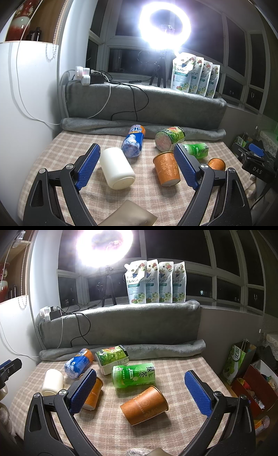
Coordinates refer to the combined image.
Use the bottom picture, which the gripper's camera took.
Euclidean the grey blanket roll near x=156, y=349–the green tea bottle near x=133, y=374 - 156 mm
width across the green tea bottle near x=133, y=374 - 57 mm
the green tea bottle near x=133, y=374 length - 114 mm
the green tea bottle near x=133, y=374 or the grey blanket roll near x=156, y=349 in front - the green tea bottle
